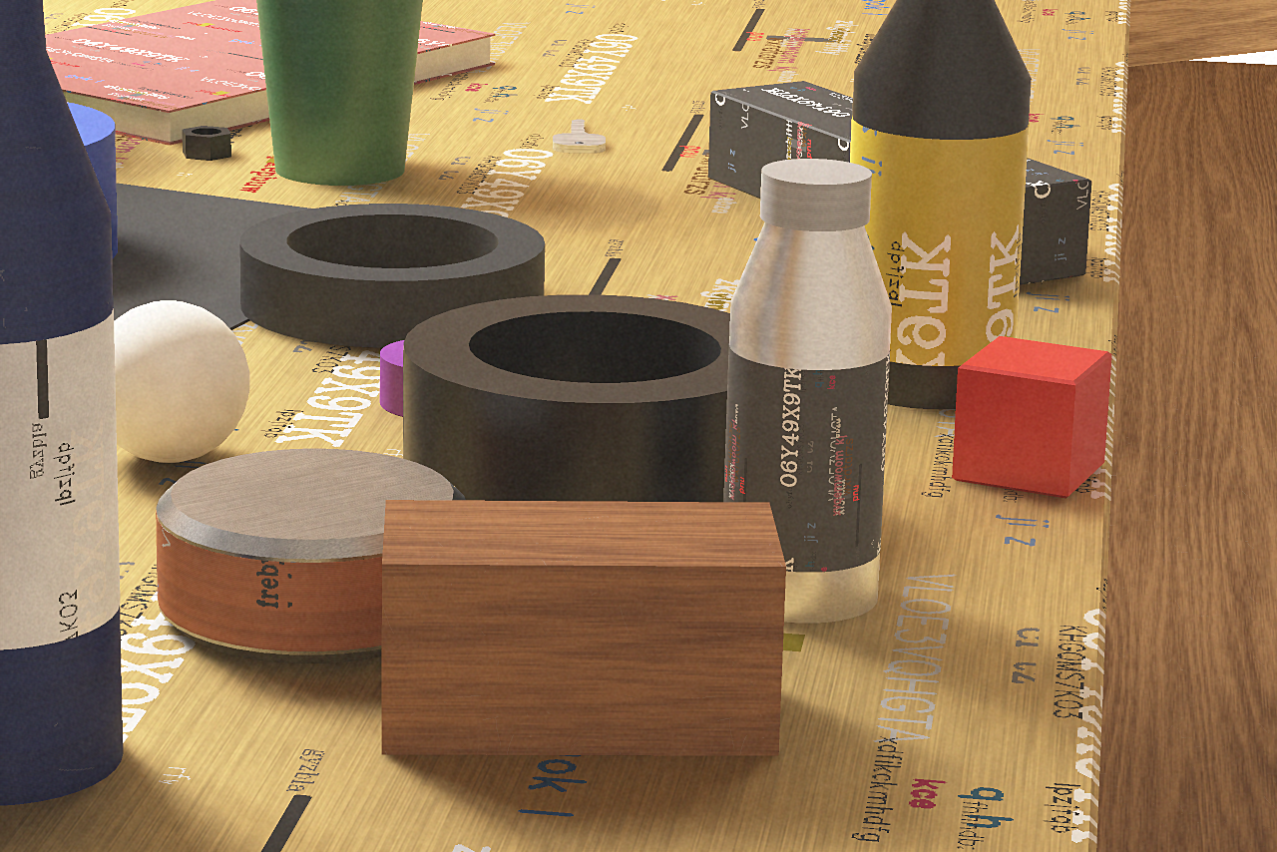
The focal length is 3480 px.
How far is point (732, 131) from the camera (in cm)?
143.5
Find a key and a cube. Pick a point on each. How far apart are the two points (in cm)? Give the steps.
Key: at (579, 140), depth ≈ 150.3 cm
Cube: at (1032, 416), depth ≈ 106.8 cm
Difference across the image ≈ 19.0 cm
Depth difference = 150.3 - 106.8 = 43.5 cm
Straight-line distance = √(difference across the image² + depth difference²) = √(19.0² + 43.5²) = 47.5 cm
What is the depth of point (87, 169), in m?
0.81
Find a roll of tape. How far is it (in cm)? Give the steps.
Pixel: (565, 421)
Opposite edges: (403, 396), (726, 399)
Span in pixels = √((726 - 403)² + (399 - 396)²) = 323 px
Actual span ≈ 9.8 cm
Distance from the camera = focal length · actual span / span in pixels = 3480 · 9.8 / 323 = 105.6 cm
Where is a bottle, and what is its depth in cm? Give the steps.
Pixel: (813, 385)
Opposite edges: (798, 622), (817, 159)
Span in pixels = √((817 - 798)² + (622 - 159)²) = 463 px
Actual span ≈ 12.8 cm
Distance from the camera = focal length · actual span / span in pixels = 3480 · 12.8 / 463 = 96.2 cm
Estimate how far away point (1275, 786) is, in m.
2.82
